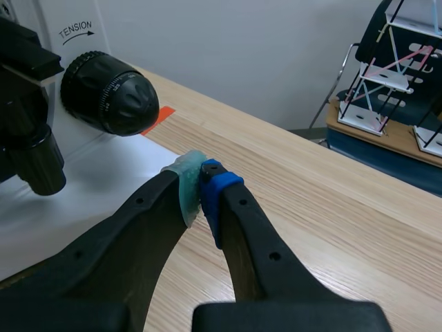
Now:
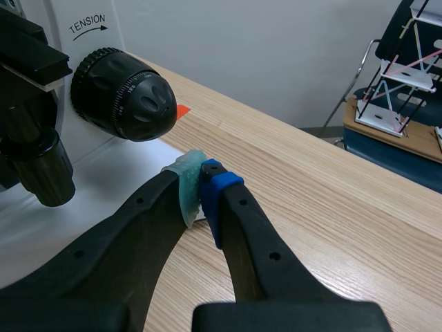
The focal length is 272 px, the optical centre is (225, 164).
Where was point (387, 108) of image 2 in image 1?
[367, 108]
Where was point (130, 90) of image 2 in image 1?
[115, 89]
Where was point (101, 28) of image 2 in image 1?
[88, 33]
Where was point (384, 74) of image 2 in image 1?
[363, 76]
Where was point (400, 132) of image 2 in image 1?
[380, 131]
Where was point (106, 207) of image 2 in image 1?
[96, 200]
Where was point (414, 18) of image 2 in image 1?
[388, 23]
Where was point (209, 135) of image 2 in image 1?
[193, 134]
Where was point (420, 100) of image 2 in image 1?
[397, 100]
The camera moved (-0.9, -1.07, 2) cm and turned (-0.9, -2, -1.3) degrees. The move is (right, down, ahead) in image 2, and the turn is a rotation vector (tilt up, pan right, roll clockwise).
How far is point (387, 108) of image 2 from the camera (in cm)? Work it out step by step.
Same point in image 1: (367, 108)
Lens distortion: small
Corrected for the turn = (367, 108) rotated by (0.9, 2, 1.3) degrees = (381, 106)
Parallax in x = 381 − 387 = -6 px, too small to triangulate
Depth ≈ 97.1 cm
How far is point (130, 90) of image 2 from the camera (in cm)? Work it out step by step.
Same point in image 1: (115, 89)
Lens distortion: small
Corrected for the turn = (115, 89) rotated by (0.9, 2, 1.3) degrees = (127, 83)
Parallax in y = 83 − 90 = -7 px, too small to triangulate
Depth ≈ 16.5 cm
